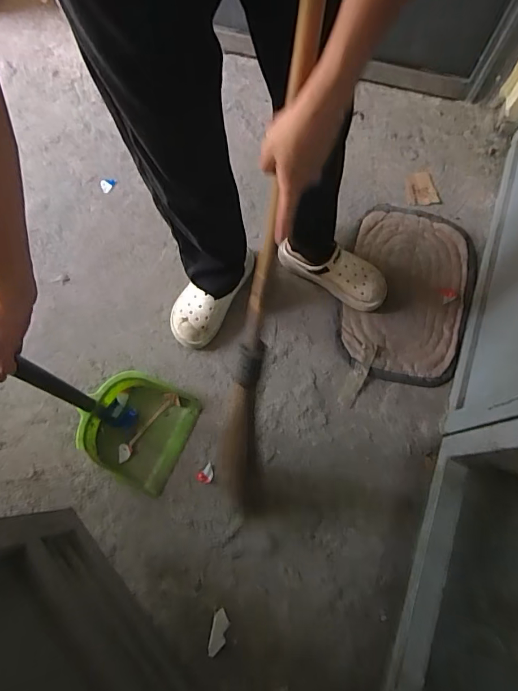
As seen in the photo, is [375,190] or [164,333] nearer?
[164,333]

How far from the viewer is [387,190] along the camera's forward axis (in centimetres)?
121.8

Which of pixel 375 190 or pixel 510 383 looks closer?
pixel 510 383

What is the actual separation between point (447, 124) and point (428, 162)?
0.476 feet

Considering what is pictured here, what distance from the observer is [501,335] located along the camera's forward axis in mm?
900

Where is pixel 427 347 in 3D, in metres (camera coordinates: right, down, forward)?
(0.414, 0.005, 1.080)

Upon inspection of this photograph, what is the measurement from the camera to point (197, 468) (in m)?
0.984

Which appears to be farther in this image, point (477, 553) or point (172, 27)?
point (477, 553)

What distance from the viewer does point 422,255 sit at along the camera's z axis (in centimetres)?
115.3

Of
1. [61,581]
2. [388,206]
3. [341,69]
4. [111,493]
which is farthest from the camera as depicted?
[388,206]

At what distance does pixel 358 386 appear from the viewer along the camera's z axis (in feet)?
3.439

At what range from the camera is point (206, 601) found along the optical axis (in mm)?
906

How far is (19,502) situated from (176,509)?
1.103 ft

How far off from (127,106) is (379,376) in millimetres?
781

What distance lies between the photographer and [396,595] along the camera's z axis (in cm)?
91.2

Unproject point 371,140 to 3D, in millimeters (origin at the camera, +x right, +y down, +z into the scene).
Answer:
(323, -590, 1263)

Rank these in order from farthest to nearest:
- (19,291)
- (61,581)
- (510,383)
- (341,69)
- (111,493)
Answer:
(111,493), (510,383), (61,581), (19,291), (341,69)

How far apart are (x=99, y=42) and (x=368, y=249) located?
808 mm

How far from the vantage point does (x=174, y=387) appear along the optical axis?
1.034m

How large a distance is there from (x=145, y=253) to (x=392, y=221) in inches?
26.07

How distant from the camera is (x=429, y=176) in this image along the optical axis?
1.231 meters

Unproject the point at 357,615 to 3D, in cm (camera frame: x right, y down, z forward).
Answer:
(20.2, 55.3, 89.9)

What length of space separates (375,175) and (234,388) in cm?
72.7
